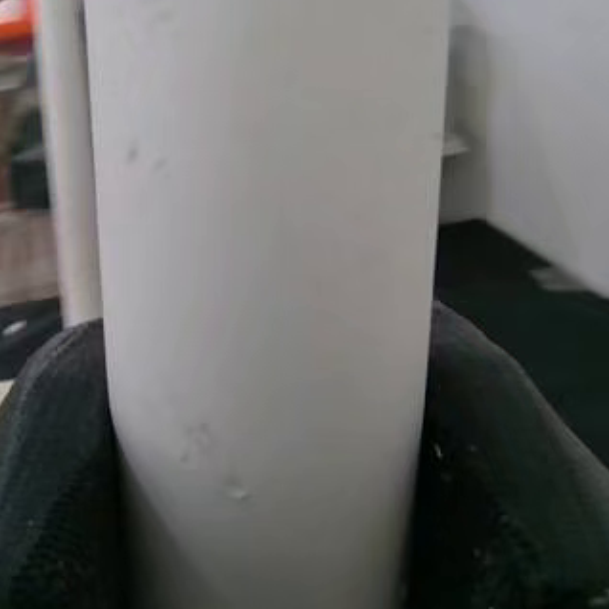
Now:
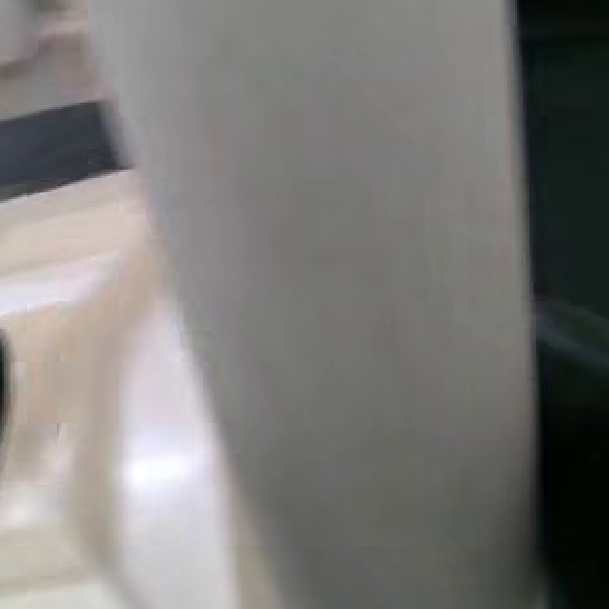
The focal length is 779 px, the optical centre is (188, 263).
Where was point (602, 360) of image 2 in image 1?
on the gripper
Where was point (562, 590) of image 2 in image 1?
on the gripper
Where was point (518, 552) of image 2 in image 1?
on the gripper
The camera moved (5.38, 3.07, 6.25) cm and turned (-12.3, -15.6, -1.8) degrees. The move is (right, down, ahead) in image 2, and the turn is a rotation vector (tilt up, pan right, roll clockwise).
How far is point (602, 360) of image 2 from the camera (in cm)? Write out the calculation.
Match in image 1: it moves with the camera, so can't triangulate
Depth ≈ 7.3 cm
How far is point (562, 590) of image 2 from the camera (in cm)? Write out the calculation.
Match in image 1: it moves with the camera, so can't triangulate
Depth ≈ 7.8 cm
